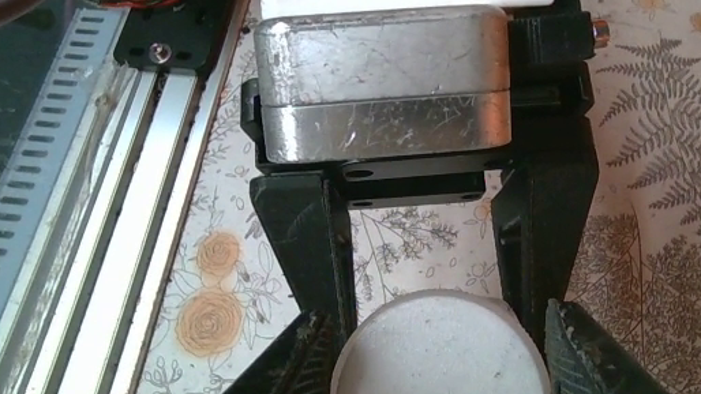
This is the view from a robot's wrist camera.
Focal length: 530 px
Q: left or right of the gripper, the metal rail at (x=112, y=233)?
A: left
Q: Give the distance from the end effector fingertips to the cap at (x=441, y=382). Give it in centimetres.
A: about 1.1 cm
Q: What's the along-axis gap between the gripper tips and the metal rail at (x=112, y=233), in centimetres?
A: about 20.7 cm
